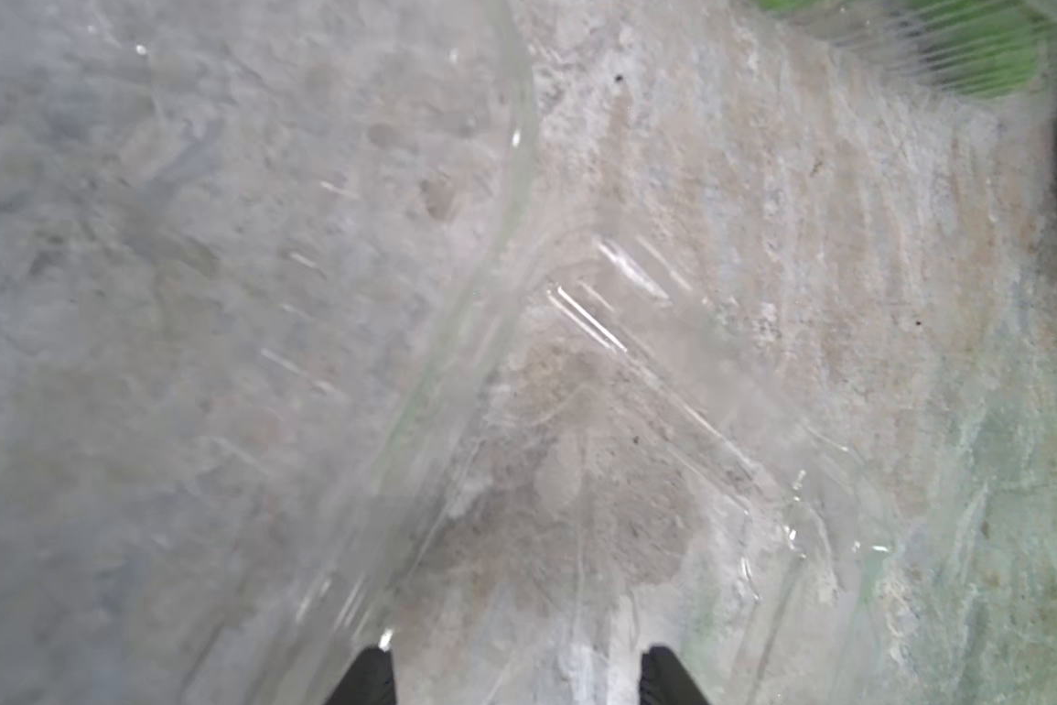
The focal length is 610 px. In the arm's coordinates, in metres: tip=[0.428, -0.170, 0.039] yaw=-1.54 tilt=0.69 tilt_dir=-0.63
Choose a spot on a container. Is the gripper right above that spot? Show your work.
Container: at (95, 134)
Where the gripper would land: (462, 614)
Gap right in the image ≈ -0.060 m
Gap up in the image ≈ 0.076 m
Image right, in the arm's axes = (cos(yaw), sin(yaw)) = (cos(-1.54), sin(-1.54)) = (0.031, -1.000)
Image up, in the arm's axes = (-sin(yaw), cos(yaw)) = (1.000, 0.031)
Move = gap right × image right + gap up × image up = -0.060 × (0.031, -1.000) + 0.076 × (1.000, 0.031) = (0.074, 0.062) m
Target = tip + move = (0.428, -0.170) + (0.074, 0.062) = (0.502, -0.108) m
Length of the move = √(0.074² + 0.062²) = 0.097 m
Lined up (within 0.02 m)? 0.097 ≥ 0.02, so no
